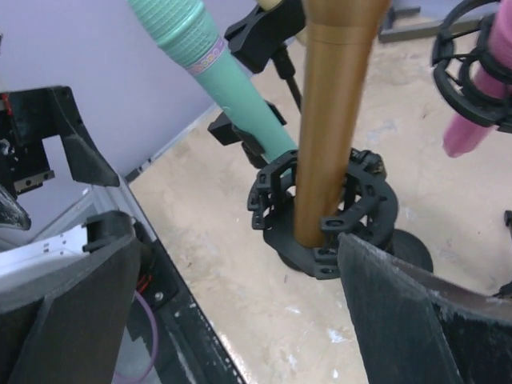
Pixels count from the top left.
Q1. So in this frame, is the gripper off to the left or the right of the gold microphone @ [342, 20]?
A1. left

Q2. Will the fingertips go beyond the gold microphone @ [342, 20] if the gripper is pushed forward 1.4 in?
A2. No

